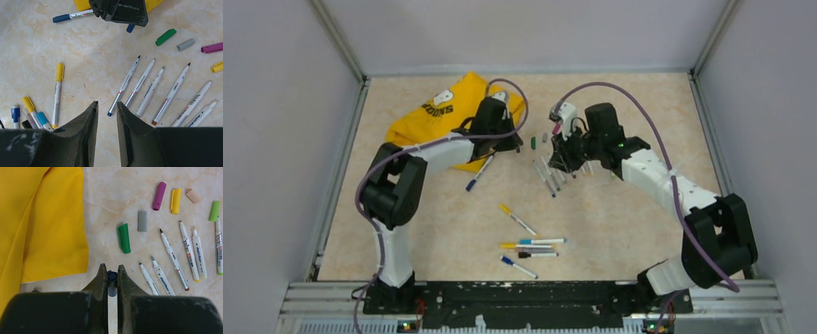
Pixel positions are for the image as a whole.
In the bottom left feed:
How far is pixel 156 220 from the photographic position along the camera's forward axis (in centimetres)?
21.9

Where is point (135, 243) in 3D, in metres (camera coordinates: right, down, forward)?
(0.033, -0.012, 0.207)

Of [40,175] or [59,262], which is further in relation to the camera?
[59,262]

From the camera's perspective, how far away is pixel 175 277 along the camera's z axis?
251mm

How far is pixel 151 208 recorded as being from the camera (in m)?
0.214

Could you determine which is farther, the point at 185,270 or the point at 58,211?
the point at 185,270

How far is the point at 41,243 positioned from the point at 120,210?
0.365 ft

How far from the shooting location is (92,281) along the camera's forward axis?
0.322 ft

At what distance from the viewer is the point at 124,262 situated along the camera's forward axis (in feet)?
0.666

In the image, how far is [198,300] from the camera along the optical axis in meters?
0.033

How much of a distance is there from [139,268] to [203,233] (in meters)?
0.164

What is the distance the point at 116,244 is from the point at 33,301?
0.165 m

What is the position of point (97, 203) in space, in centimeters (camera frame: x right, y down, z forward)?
(-2.1, -6.1, 17.7)

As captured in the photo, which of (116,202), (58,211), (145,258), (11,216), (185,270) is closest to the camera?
(11,216)

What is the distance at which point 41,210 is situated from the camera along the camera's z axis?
137mm

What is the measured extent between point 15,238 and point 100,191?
11.2 centimetres

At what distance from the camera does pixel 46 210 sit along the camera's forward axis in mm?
139
